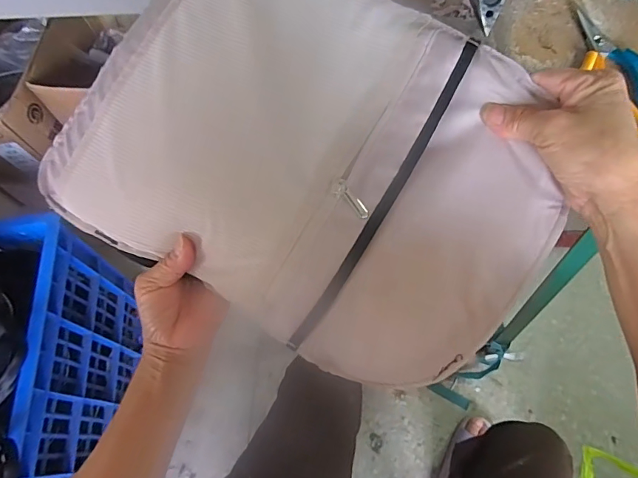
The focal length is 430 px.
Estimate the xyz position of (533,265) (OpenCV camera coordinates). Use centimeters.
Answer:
(15.2, 1.8, 30.2)

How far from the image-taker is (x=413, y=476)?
95.1 centimetres

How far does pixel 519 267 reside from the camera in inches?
11.94

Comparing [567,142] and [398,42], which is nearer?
[567,142]

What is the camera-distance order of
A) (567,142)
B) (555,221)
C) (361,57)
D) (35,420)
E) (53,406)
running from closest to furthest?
(567,142) → (555,221) → (361,57) → (35,420) → (53,406)

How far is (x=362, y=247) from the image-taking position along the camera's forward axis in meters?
0.309

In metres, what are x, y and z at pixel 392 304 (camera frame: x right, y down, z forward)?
(0.053, 0.047, 0.312)

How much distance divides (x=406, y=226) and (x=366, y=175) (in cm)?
4.7

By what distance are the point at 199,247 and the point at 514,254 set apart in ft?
0.762

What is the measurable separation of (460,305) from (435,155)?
0.110 m

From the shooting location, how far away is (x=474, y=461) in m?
0.572

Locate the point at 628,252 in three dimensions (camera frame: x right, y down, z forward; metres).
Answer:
(0.178, 0.007, 0.244)

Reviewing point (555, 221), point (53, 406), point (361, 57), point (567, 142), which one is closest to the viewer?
point (567, 142)

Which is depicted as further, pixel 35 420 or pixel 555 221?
pixel 35 420

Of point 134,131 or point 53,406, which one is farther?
point 53,406

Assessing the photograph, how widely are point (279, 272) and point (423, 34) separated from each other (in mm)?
208

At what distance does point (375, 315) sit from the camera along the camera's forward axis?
314 millimetres

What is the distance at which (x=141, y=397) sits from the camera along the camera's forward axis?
333 mm

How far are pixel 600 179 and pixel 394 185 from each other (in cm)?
12.7

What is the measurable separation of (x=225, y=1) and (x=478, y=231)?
26.8cm

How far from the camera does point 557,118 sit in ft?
0.843

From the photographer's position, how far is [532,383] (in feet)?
3.376

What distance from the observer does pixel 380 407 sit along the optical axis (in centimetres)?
100.3
